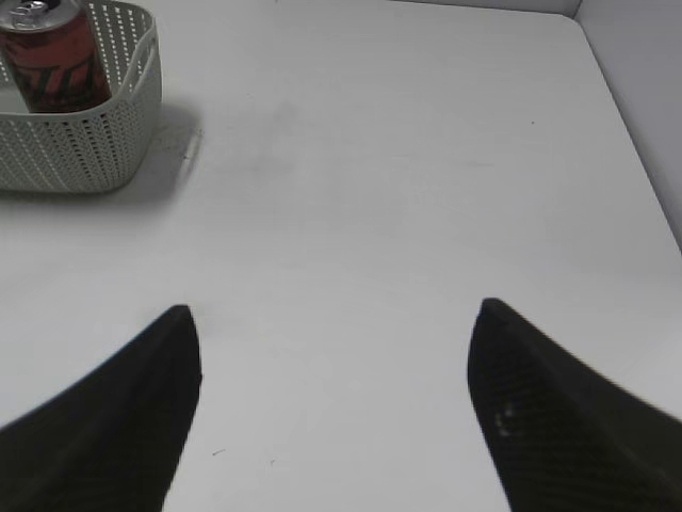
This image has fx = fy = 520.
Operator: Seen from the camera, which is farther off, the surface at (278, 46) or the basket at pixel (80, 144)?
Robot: The surface at (278, 46) is the farther one.
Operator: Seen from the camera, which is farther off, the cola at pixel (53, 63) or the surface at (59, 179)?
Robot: The surface at (59, 179) is the farther one.
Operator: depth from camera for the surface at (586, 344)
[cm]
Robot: The surface at (586, 344) sits about 35 centimetres away.
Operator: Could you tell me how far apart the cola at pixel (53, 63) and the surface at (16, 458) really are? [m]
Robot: I get 0.33 metres.
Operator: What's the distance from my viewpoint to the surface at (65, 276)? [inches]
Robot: Approximately 14 inches.
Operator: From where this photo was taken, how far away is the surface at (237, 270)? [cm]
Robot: It's about 37 centimetres away.
